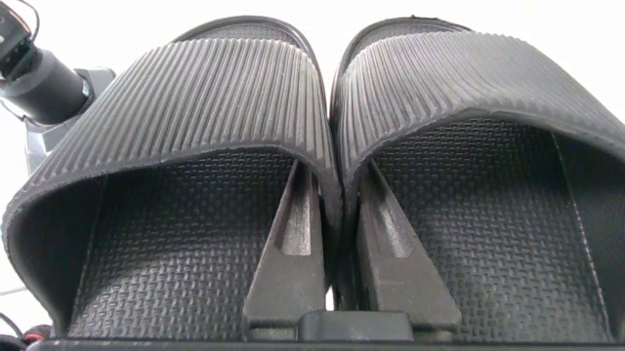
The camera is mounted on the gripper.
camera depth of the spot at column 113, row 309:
94 mm
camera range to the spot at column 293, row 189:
86 mm
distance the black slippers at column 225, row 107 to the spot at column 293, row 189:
29 mm
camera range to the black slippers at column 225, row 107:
87 mm
